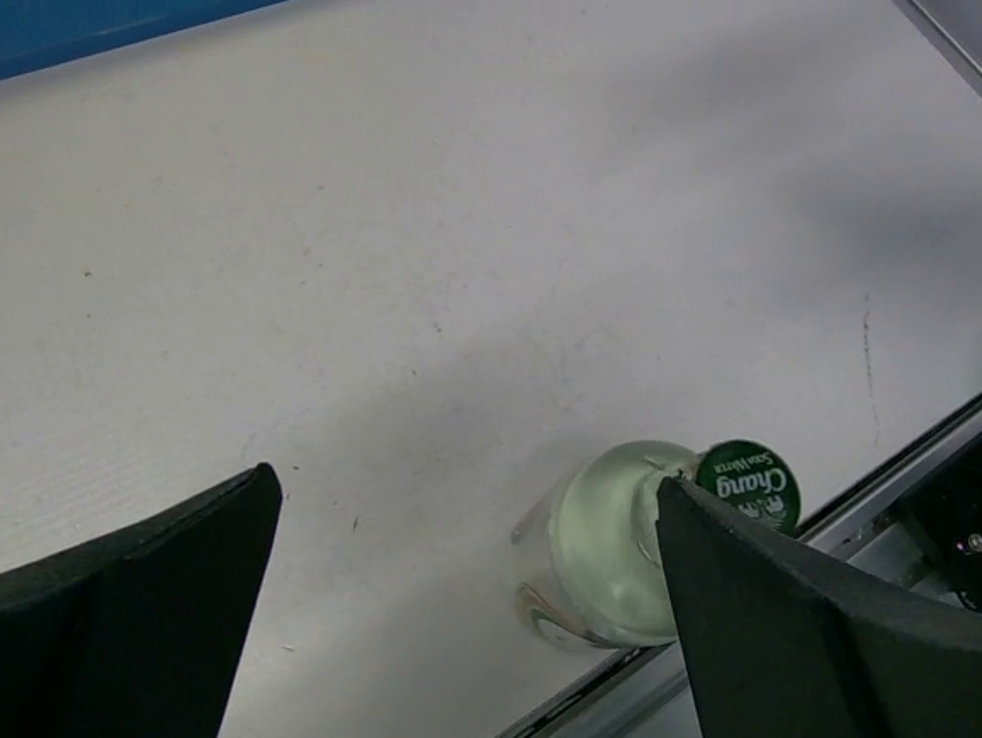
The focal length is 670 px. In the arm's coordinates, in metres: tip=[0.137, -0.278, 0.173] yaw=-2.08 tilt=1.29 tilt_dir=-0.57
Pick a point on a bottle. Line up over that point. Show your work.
Bottle: pixel (590, 590)
Where the gripper would land: (401, 586)
Offset right in the image ≈ 0.049 m
Offset up in the image ≈ -0.013 m
Image right, in the arm's axes = (cos(yaw), sin(yaw)) = (cos(-2.08), sin(-2.08)) = (-0.487, -0.873)
Image up, in the arm's axes = (-sin(yaw), cos(yaw)) = (0.873, -0.487)
Move = offset right · image right + offset up · image up = 0.049 · (-0.487, -0.873) + (-0.013) · (0.873, -0.487) = (-0.035, -0.036) m
Goal = tip + move = (0.137, -0.278) + (-0.035, -0.036) = (0.102, -0.314) m
Distance to move = √((-0.035)² + (-0.036)²) = 0.050 m
Lined up to begin with (within 0.02 m)? 0.050 ≥ 0.02, so no
